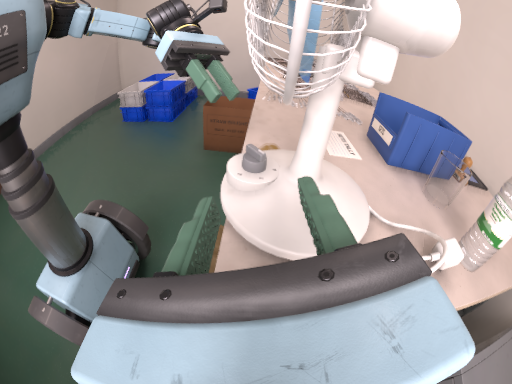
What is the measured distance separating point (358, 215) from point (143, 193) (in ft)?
4.354

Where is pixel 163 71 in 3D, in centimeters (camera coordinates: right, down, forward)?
(-134.8, -175.6, 263.3)

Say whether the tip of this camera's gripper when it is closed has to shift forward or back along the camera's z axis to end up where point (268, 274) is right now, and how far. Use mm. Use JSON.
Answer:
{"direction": "back", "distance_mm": 91}

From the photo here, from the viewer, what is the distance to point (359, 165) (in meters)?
0.388

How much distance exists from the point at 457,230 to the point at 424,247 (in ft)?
0.429

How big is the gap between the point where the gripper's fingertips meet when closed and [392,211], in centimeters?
26.0

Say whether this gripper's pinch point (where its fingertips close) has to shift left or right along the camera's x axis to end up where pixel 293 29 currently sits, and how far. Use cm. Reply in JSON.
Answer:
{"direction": "right", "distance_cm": 1.7}

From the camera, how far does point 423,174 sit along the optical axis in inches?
16.02

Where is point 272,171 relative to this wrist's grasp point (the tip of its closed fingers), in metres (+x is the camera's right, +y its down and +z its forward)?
(0.020, -0.031, 0.122)

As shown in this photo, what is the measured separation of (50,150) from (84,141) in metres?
0.465

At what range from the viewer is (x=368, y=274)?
0.167 feet

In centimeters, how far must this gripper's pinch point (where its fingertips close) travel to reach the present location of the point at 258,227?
8.2

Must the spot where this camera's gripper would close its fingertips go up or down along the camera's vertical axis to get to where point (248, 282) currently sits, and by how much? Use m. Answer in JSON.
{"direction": "down", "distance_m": 0.021}

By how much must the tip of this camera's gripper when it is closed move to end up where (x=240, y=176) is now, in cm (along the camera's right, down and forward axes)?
(-2.0, -2.4, 10.7)

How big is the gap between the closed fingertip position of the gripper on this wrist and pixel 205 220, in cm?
4.2

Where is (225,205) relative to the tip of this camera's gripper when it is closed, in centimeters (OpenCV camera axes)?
(-3.7, 1.1, 10.0)

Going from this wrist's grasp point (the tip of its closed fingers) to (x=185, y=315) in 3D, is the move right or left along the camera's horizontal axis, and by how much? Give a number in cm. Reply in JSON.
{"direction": "left", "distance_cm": 2.1}

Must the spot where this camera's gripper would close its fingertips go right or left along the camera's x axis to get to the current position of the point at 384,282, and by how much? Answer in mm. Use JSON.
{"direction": "right", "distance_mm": 33}

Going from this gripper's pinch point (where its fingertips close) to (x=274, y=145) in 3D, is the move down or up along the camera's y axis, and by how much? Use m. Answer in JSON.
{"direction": "up", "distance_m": 0.093}

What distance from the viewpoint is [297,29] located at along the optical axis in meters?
0.081
